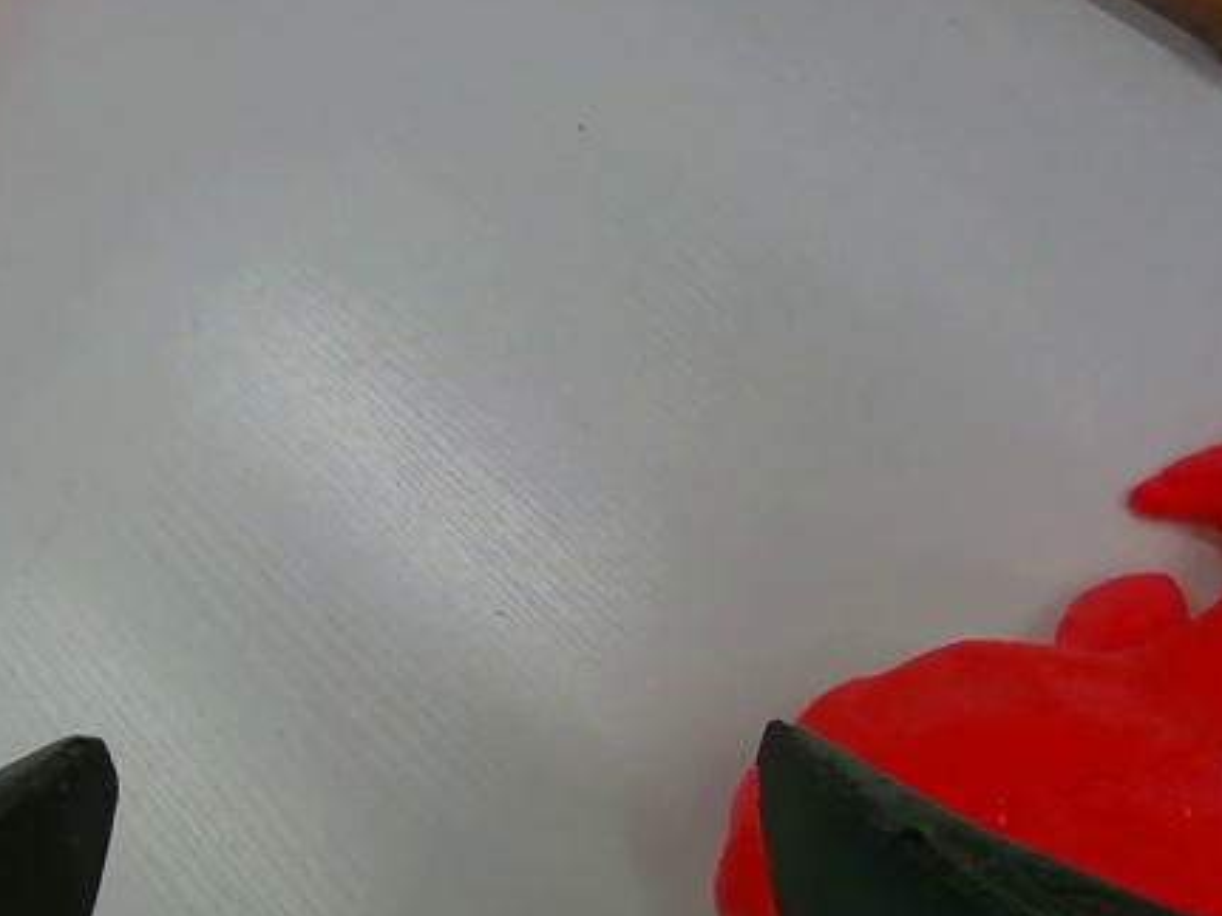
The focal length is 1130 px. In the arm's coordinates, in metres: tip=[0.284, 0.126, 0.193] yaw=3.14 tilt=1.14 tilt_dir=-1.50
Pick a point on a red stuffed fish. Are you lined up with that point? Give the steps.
Red stuffed fish: pixel (1175, 752)
Spot straight below the gripper: (558, 837)
Offset right in the picture ~ 0.125 m
Offset up in the picture ~ 0.006 m
Picture right, in the arm's axes = (cos(yaw), sin(yaw)) = (cos(3.14), sin(3.14)) = (-1.000, 0.002)
Picture up, in the arm's axes = (-sin(yaw), cos(yaw)) = (-0.002, -1.000)
Move = offset right * picture right + offset up * picture up = 0.125 * (-1.000, 0.002) + 0.006 * (-0.002, -1.000) = (-0.125, -0.006) m
Goal = tip + move = (0.284, 0.126) + (-0.125, -0.006) = (0.159, 0.120) m
Length of the move = sqrt((-0.125)**2 + (-0.006)**2) = 0.125 m
Lined up (within 0.02 m)? 0.125 >= 0.02, so no
